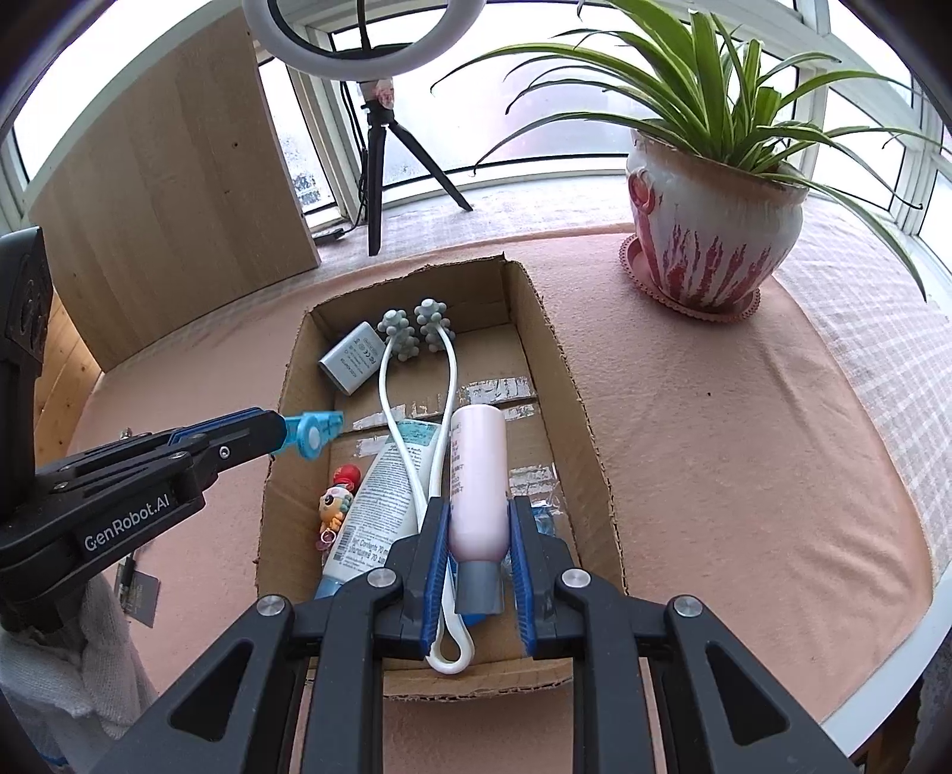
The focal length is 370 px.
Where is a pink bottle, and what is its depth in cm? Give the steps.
Location: (477, 470)
Edge pixels: (450, 513), (508, 513)
Apparent size = 508 - 450 = 58 px
Real size ≈ 1.8 cm
Depth = focal length × real size / apparent size = 370 × 1.8 / 58 = 11.5 cm
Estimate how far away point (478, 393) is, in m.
0.26
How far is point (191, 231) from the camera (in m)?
0.34
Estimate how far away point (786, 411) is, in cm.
21.7
